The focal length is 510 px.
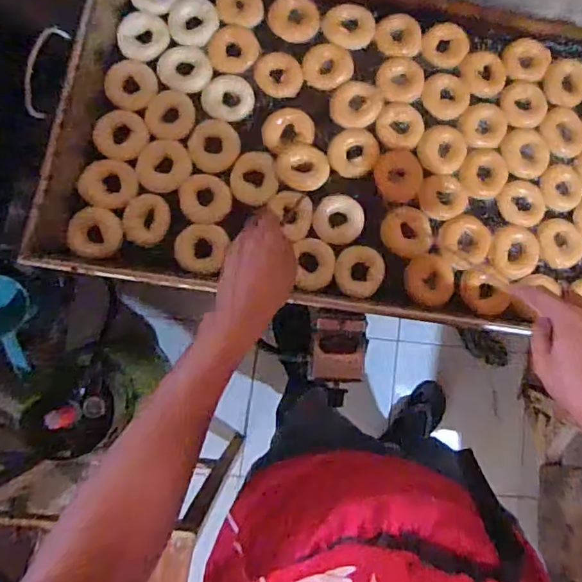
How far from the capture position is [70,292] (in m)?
1.314

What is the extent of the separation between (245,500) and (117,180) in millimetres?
460

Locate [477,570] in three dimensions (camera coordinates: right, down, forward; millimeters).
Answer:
(156, 223, 449)

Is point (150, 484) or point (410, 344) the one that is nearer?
point (150, 484)

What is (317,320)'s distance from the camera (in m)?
0.907

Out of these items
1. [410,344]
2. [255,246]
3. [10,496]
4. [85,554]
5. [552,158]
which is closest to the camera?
[85,554]

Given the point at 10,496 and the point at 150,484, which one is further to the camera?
the point at 10,496

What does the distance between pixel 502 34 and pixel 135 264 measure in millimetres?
657

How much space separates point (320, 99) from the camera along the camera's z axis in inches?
29.15

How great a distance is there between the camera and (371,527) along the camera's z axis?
482 mm

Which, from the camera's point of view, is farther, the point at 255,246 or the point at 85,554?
the point at 255,246

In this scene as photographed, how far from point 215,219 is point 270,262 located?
22.3 centimetres

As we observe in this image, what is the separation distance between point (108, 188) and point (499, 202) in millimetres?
575

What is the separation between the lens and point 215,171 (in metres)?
0.757

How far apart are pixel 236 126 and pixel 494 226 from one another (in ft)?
1.363

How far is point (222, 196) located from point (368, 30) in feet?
1.127

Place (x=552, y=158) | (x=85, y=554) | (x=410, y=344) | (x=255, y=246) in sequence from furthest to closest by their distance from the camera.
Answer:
1. (x=410, y=344)
2. (x=552, y=158)
3. (x=255, y=246)
4. (x=85, y=554)

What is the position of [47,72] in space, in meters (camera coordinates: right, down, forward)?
(-0.309, -0.285, 0.676)

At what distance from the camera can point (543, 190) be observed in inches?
28.41

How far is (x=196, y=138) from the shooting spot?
0.753 m

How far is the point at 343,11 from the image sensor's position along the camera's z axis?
726 millimetres

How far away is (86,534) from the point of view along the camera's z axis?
463mm

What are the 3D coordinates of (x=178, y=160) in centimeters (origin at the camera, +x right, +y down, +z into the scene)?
(-16.1, -19.6, 76.0)
